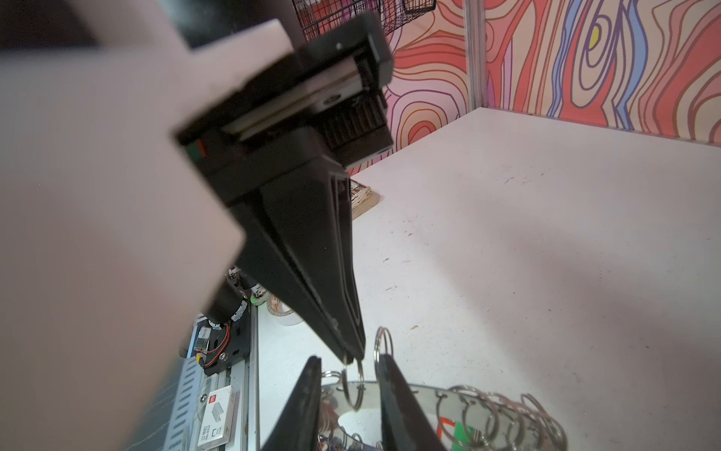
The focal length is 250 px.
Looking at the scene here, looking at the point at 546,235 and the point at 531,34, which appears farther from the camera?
the point at 531,34

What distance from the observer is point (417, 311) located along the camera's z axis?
0.337 m

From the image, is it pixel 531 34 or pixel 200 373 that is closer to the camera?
pixel 200 373

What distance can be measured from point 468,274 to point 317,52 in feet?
1.121

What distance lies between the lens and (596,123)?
1.692 ft

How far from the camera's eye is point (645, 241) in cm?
30.1

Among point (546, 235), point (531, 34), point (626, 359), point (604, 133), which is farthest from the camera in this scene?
point (531, 34)

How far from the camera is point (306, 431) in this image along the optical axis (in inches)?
2.43

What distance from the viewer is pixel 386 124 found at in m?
0.122

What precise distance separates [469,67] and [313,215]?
81.2 centimetres

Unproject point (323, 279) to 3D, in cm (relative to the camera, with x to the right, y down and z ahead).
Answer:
(-1.0, 2.0, 10.0)

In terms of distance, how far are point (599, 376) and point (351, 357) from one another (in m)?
0.260

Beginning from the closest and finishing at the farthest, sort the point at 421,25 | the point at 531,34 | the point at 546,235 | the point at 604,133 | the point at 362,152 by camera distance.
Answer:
1. the point at 362,152
2. the point at 546,235
3. the point at 604,133
4. the point at 531,34
5. the point at 421,25

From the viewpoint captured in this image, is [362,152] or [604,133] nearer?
[362,152]

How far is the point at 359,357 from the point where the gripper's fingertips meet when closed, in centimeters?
2.5

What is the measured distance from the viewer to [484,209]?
0.432 meters

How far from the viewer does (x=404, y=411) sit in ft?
0.224

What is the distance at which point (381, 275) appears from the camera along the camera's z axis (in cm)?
40.1

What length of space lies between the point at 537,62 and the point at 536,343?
23.33 inches

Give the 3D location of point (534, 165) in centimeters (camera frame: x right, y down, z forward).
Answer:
(34.7, -10.3, 46.9)

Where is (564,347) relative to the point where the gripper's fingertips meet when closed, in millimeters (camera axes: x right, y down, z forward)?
(216, 64, 157)

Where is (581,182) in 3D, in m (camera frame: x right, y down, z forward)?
(0.370, -0.062, 0.399)

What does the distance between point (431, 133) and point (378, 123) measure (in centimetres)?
65.8

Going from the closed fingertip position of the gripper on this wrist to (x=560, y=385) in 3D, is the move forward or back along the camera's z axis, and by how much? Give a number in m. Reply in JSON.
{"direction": "forward", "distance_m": 0.137}

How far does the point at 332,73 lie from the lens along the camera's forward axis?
8.5 centimetres

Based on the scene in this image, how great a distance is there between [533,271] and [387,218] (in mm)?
250

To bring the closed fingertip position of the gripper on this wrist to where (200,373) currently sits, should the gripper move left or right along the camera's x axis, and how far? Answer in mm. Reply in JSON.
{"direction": "left", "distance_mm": 224}
